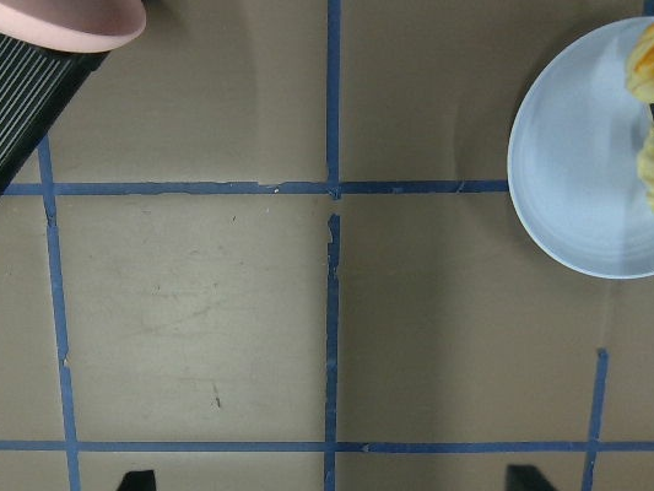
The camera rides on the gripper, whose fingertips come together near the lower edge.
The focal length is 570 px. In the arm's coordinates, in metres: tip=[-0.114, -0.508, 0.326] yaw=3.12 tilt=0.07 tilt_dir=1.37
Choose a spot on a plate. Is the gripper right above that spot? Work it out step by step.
Plate: at (579, 127)
Going straight down, the gripper lands at: (303, 274)
Offset right in the image: about 0.223 m
Offset up in the image: about 0.118 m
Image right, in the arm's axes = (cos(yaw), sin(yaw)) = (cos(3.12), sin(3.12)) = (-1.000, 0.022)
Image up, in the arm's axes = (-sin(yaw), cos(yaw)) = (-0.022, -1.000)
Move = offset right * image right + offset up * image up = 0.223 * (-1.000, 0.022) + 0.118 * (-0.022, -1.000) = (-0.226, -0.113) m
New position = tip + move = (-0.114, -0.508) + (-0.226, -0.113) = (-0.340, -0.621) m
Length of the move = sqrt((-0.226)^2 + (-0.113)^2) = 0.253 m
Lined up (within 0.02 m)? 0.253 >= 0.02, so no
